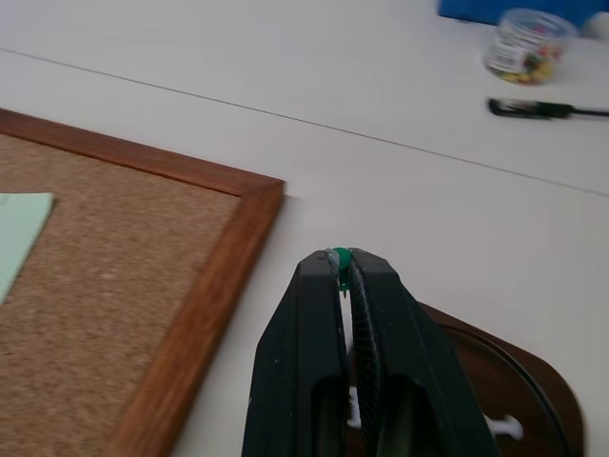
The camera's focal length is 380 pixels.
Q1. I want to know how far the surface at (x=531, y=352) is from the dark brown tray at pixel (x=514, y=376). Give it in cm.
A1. 2.8 cm.

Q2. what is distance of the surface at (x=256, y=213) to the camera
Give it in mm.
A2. 189 mm.

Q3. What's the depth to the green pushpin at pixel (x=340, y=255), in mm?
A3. 97 mm.

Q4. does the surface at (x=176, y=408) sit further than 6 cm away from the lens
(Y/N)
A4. Y.

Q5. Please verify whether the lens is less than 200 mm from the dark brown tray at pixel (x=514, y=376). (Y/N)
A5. Y.

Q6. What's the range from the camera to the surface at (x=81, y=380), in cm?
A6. 13.6 cm.

